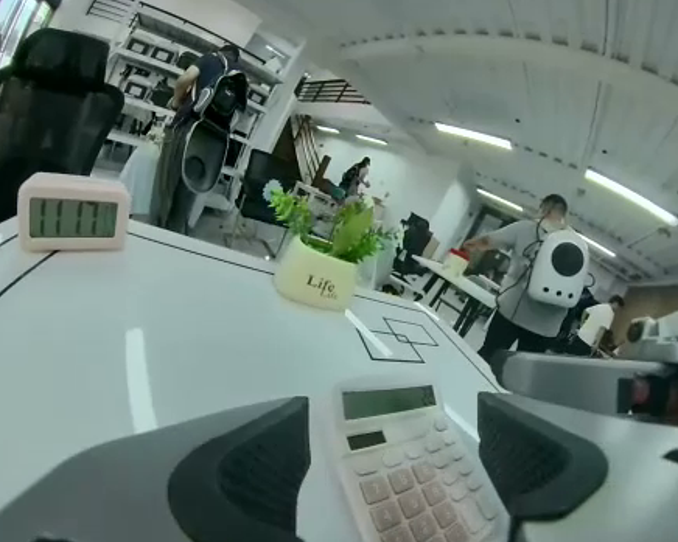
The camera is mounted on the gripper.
The range from the camera to pixel (428,389) is 19 cm.
Measured from the camera, the closer of pixel (377,359) and pixel (478,211) is pixel (377,359).
From the lens, pixel (451,385) is about 28 cm away.
The scene depth at pixel (457,342) is 41 cm.
Between pixel (461,93) and pixel (395,320), the object deeper in the scene is pixel (461,93).
